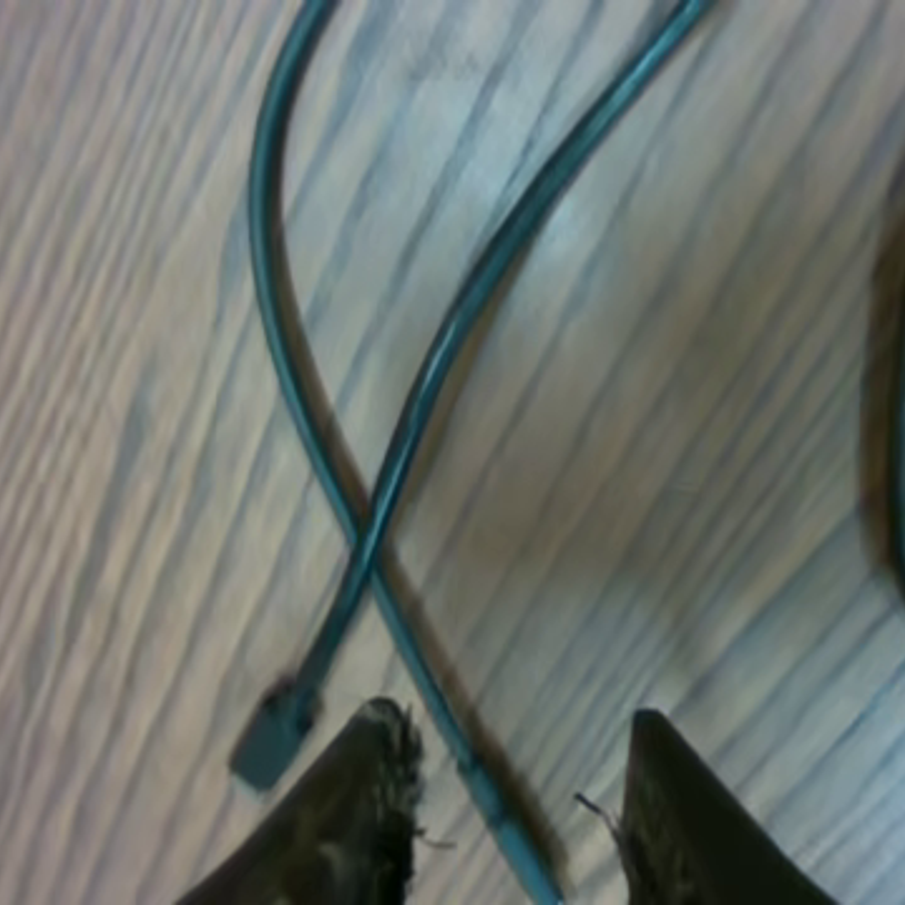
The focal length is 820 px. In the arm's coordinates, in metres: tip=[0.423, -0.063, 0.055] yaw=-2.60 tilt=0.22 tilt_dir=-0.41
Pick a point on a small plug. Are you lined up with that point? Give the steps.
Small plug: pixel (282, 717)
Going straight down, the gripper lands at: (573, 553)
Error right in the picture ~ -0.060 m
Error up in the picture ~ -0.040 m
Picture right, in the arm's axes = (cos(yaw), sin(yaw)) = (cos(-2.60), sin(-2.60)) = (-0.857, -0.516)
Picture up, in the arm's axes = (-sin(yaw), cos(yaw)) = (0.516, -0.857)
Move = error right * picture right + error up * picture up = -0.060 * (-0.857, -0.516) + (-0.040) * (0.516, -0.857) = (0.031, 0.065) m
Goal = tip + move = (0.423, -0.063) + (0.031, 0.065) = (0.454, 0.002) m
Distance to move = sqrt(0.031**2 + 0.065**2) = 0.072 m
Lined up (within 0.02 m)? 0.072 >= 0.02, so no
